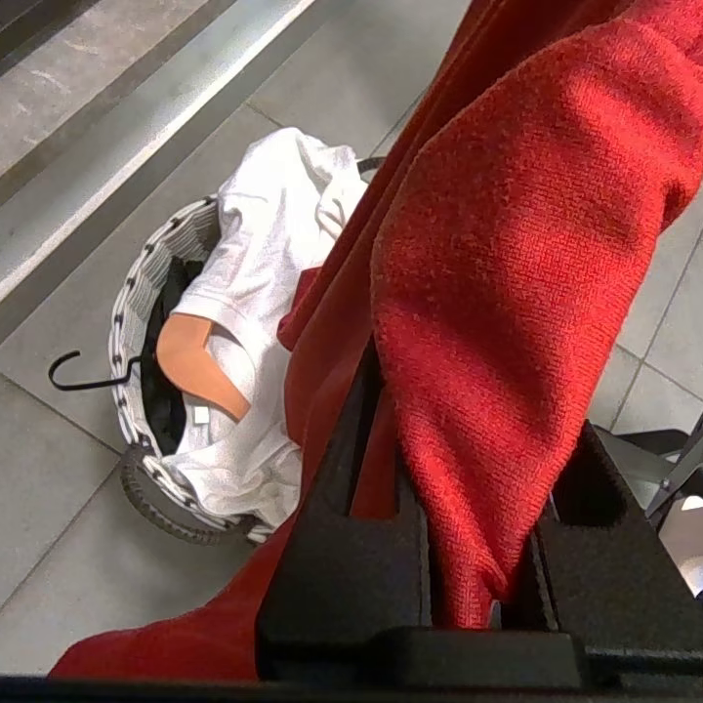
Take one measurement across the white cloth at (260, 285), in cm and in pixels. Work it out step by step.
Real span: about 40.7 cm
Edge pixels: (212, 512), (294, 129)
Span in pixels = sqrt((294 - 212)^2 + (512 - 129)^2) = 392 px
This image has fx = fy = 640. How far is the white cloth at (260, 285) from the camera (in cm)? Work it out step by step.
Distance from the camera = focal length * real span / span in pixels = 640 * 40.7 / 392 = 66.4 cm
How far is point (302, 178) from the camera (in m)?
0.684
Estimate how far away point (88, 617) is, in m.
0.816
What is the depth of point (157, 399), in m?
0.647
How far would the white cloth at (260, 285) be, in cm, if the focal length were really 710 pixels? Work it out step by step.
Distance from the camera = focal length * real span / span in pixels = 710 * 40.7 / 392 = 73.7 cm
